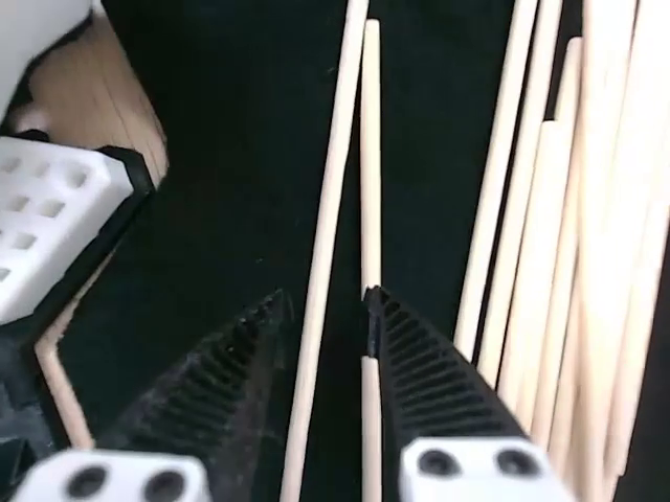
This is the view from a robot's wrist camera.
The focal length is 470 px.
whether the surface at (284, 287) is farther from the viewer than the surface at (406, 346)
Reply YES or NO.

YES

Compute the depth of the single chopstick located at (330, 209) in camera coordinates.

5.5 inches

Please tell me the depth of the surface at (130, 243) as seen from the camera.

5.5 inches

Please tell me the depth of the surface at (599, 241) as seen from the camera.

5.4 inches

